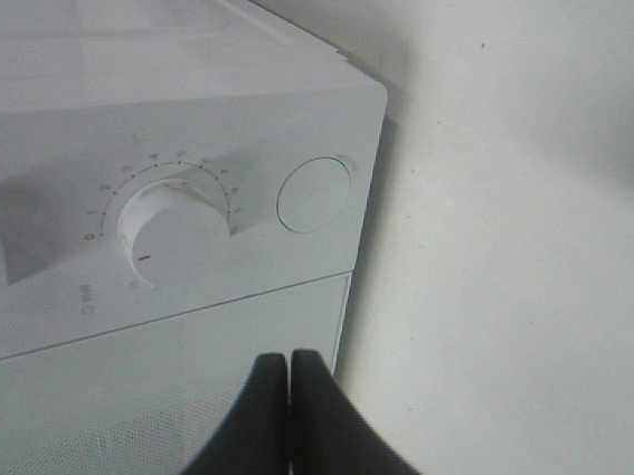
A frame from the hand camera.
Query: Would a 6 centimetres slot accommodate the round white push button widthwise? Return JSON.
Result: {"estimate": true}
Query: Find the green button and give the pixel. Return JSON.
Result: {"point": null}
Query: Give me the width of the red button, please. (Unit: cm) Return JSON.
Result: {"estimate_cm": null}
